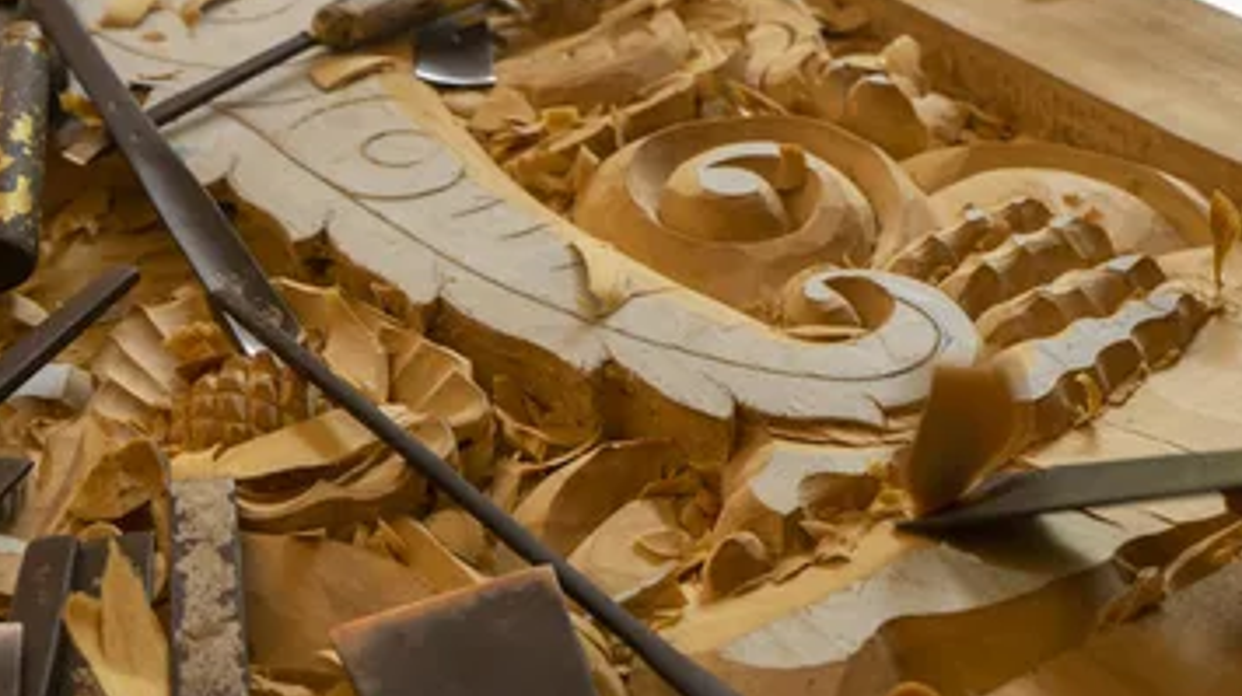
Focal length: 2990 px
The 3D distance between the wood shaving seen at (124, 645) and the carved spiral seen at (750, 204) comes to 0.18 m.
